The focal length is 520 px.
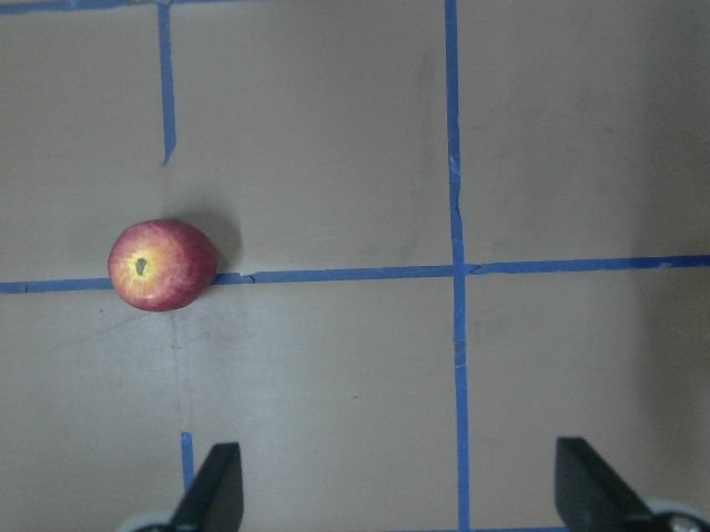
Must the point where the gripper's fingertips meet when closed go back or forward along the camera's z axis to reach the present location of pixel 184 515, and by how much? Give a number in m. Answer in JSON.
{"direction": "back", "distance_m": 0.050}

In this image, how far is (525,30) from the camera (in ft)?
1.409

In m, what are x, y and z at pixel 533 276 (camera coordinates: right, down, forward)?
(0.151, 0.009, 0.445)

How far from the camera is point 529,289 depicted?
1.463 ft

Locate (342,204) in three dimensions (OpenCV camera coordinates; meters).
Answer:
(-0.013, -0.053, 0.443)

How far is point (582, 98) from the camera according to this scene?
1.419 feet

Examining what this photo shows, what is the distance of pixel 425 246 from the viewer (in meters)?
0.445

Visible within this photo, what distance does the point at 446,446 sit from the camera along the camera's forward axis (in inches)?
18.05

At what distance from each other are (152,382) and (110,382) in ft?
0.125

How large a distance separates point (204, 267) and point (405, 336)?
17.9 centimetres

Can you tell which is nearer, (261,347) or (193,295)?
(193,295)

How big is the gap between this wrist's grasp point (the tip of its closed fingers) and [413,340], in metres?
0.294

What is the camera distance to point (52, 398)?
1.513 feet

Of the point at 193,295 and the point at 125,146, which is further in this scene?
the point at 125,146

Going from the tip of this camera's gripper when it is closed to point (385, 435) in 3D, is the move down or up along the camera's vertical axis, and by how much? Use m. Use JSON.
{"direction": "down", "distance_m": 0.093}

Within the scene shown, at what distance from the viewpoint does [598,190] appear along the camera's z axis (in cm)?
43.8

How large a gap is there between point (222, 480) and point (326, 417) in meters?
0.343

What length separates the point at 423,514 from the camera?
46.4 cm

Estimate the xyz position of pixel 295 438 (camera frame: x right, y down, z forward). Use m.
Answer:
(-0.055, 0.154, 0.460)

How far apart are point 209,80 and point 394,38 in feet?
0.525

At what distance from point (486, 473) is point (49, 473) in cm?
39.5

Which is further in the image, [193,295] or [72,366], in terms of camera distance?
[72,366]

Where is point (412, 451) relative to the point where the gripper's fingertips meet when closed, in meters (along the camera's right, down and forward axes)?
(0.037, 0.108, 0.299)

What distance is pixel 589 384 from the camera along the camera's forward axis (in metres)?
0.452

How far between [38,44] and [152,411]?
33.2cm
